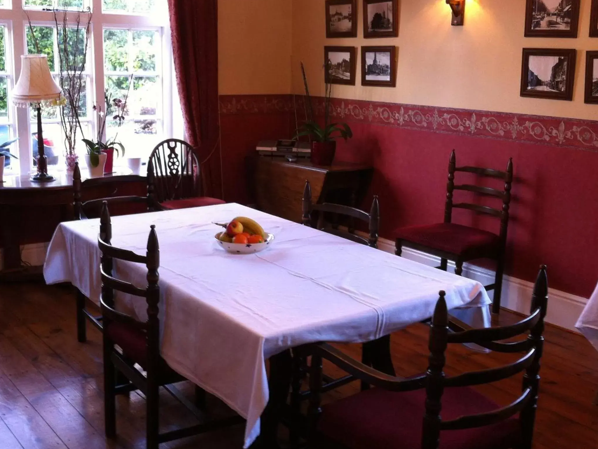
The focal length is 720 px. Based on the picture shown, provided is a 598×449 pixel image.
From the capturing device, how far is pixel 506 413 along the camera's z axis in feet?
6.31

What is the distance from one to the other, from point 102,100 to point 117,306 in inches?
101

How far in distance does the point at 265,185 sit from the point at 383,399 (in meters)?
3.41

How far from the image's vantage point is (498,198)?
4.37 m

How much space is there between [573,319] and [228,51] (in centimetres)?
303

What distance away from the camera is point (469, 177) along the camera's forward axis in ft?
14.9

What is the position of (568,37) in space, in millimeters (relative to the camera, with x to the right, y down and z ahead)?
(1451, -1006, 3898)

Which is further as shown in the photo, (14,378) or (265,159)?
(265,159)

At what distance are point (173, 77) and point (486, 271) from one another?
262 centimetres

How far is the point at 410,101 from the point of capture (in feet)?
15.8

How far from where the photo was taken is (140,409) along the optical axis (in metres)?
3.07

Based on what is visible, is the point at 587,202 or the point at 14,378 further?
the point at 587,202

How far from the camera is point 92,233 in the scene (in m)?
3.07

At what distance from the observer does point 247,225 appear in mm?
2880

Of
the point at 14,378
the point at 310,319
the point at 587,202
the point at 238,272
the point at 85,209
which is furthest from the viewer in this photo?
the point at 85,209

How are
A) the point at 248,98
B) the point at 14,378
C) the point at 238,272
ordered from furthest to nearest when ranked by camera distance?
the point at 248,98 → the point at 14,378 → the point at 238,272

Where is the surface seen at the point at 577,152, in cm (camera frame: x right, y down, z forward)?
(151, -39, 395)

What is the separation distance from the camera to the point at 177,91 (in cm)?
514

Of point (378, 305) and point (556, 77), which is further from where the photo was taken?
point (556, 77)

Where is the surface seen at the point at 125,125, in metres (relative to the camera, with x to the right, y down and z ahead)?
(-1.25, -0.71, 5.16)

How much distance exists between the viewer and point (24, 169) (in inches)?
187

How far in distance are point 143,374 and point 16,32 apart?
2.67m

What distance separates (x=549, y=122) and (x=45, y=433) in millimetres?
3027
